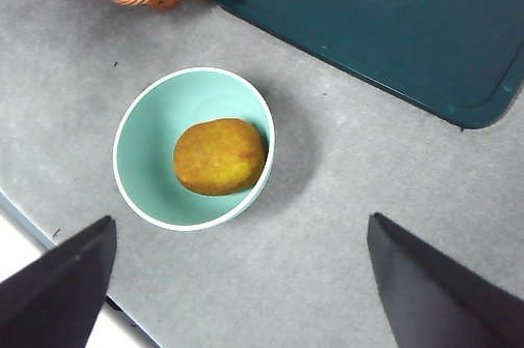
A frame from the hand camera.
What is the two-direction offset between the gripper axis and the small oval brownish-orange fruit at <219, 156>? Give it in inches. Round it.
left by 1 in and down by 3 in
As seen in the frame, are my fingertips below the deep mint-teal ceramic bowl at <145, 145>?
yes
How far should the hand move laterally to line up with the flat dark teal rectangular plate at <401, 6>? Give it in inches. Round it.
right by 5 in
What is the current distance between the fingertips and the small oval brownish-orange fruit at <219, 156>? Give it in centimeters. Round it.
21 cm
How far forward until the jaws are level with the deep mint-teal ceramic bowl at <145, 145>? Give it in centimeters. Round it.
22 cm
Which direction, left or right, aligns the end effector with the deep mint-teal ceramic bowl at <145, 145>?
left
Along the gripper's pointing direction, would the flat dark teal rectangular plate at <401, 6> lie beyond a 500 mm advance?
no
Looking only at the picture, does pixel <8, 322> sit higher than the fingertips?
no
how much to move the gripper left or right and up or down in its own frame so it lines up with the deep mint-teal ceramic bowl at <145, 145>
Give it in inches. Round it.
left by 3 in and down by 3 in
